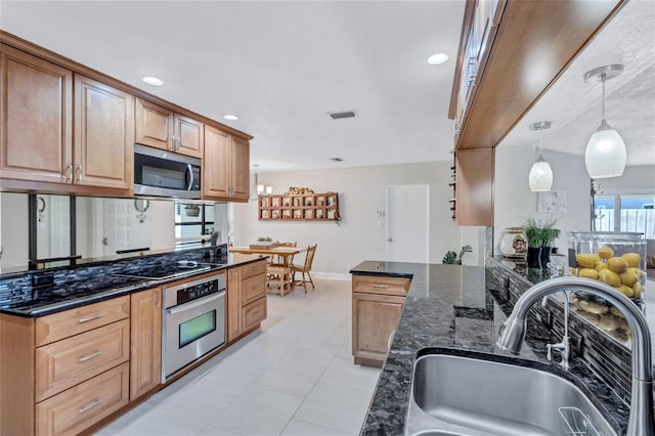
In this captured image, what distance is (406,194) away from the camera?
19.6 ft

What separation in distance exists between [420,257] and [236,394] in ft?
14.5

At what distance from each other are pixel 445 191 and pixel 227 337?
4438mm

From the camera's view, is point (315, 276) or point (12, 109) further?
point (315, 276)

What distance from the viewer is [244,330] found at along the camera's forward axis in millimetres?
3299

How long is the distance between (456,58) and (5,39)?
2.61m

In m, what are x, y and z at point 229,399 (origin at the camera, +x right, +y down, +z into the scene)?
(-0.72, 1.35, 2.27)

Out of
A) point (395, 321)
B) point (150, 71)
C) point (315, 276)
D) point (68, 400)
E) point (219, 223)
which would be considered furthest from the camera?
point (315, 276)

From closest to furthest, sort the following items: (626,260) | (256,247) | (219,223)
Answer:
1. (626,260)
2. (219,223)
3. (256,247)

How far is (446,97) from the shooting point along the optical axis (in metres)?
2.57

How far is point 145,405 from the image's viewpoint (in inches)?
86.2

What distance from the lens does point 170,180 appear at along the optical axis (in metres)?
2.77

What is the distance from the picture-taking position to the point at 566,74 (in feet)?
4.80

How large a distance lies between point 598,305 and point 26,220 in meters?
3.18

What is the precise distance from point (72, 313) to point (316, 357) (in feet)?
6.48

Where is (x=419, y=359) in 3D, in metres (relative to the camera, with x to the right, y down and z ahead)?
(0.32, 0.50, 1.08)

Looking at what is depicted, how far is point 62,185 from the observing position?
2.02 m

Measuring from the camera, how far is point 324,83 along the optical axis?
7.57 feet

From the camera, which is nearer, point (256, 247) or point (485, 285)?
point (485, 285)

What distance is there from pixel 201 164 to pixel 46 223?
4.33 ft

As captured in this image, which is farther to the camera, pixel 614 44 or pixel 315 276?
pixel 315 276

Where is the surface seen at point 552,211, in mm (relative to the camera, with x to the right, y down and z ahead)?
(1968, -58, 2682)

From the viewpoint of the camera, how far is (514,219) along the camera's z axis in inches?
113
